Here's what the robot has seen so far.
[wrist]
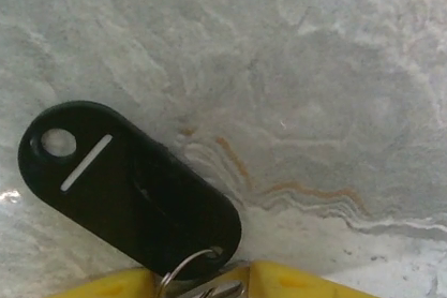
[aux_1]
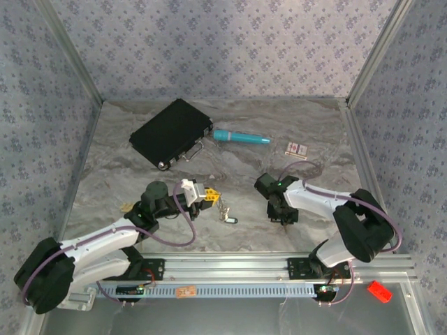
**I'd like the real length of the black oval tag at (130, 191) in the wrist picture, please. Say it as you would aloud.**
Five centimetres.

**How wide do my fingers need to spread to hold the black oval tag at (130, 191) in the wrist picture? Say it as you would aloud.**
Two centimetres.

